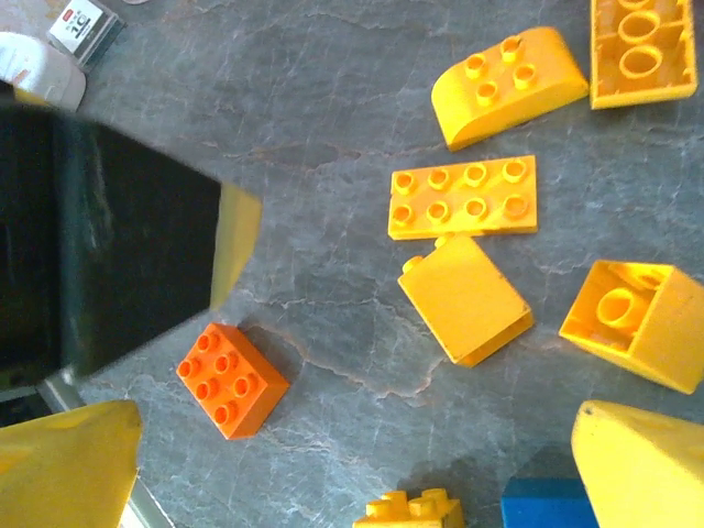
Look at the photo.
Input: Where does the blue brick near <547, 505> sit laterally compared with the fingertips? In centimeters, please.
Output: That's 5.6 centimeters to the right.
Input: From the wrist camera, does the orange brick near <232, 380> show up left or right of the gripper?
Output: The orange brick near <232, 380>? left.
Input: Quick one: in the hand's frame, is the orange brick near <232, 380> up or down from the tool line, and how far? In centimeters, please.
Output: Shift 6.4 centimeters down.
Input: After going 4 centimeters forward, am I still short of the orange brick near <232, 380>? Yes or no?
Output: yes
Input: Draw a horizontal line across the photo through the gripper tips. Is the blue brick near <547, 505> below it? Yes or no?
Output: Yes.
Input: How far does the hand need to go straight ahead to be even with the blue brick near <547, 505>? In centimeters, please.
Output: 1.3 centimeters in the pointing direction.
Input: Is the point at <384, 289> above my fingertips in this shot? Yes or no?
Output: Yes.
